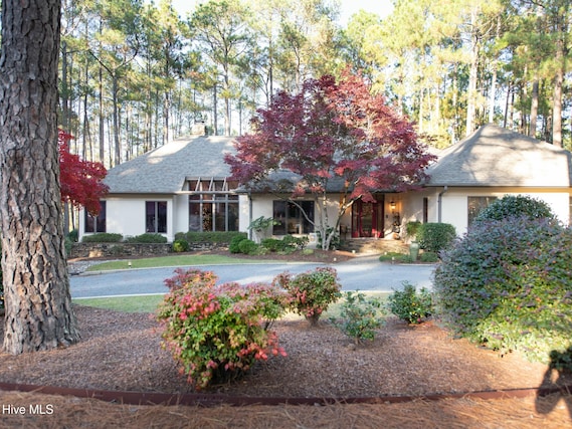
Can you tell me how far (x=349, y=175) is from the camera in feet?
48.0

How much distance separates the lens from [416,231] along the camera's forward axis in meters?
16.0

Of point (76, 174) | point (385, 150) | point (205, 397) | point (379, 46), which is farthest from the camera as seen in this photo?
point (379, 46)

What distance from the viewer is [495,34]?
22726 mm

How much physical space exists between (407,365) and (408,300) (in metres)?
1.78

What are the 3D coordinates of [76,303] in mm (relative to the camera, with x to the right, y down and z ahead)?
(-3729, 1594, 6655)

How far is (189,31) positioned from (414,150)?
2130 centimetres

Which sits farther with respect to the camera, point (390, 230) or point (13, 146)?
point (390, 230)

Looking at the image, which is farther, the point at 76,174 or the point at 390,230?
the point at 390,230

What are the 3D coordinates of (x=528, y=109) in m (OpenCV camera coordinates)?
(16.38, -7.14, 25.44)

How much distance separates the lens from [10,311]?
12.4 ft

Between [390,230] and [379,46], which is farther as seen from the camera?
[379,46]

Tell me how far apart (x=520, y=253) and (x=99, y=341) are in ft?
15.2

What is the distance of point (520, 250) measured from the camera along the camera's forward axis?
3970 mm

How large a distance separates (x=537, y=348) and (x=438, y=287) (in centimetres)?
114

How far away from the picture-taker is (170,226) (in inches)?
705

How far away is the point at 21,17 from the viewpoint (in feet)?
12.1

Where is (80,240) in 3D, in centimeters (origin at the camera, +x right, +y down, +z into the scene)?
(-948, 121, 1725)

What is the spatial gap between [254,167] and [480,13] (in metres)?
16.7

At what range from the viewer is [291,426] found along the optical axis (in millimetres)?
2522

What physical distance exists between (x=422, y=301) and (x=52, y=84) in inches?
206

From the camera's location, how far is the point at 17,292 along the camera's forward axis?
3720mm

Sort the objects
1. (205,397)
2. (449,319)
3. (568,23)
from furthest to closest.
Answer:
(568,23) → (449,319) → (205,397)
